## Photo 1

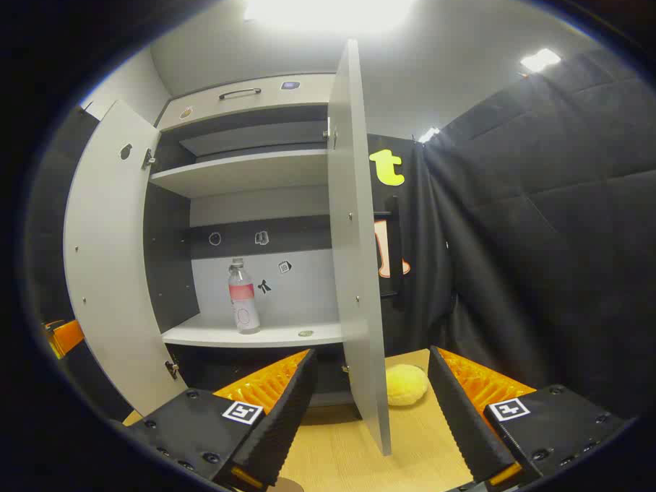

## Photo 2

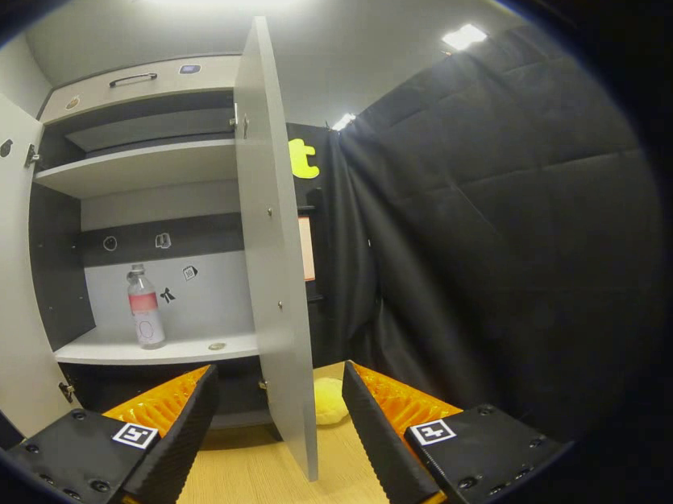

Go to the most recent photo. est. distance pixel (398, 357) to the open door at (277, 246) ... 103.5 cm.
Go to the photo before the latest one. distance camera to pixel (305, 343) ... 46.1 cm.
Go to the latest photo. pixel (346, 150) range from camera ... 139.2 cm.
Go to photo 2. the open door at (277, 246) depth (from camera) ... 21.6 cm.
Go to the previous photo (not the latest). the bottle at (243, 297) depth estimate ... 47.8 cm.
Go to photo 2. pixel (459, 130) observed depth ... 76.1 cm.
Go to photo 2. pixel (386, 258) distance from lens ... 115.6 cm.
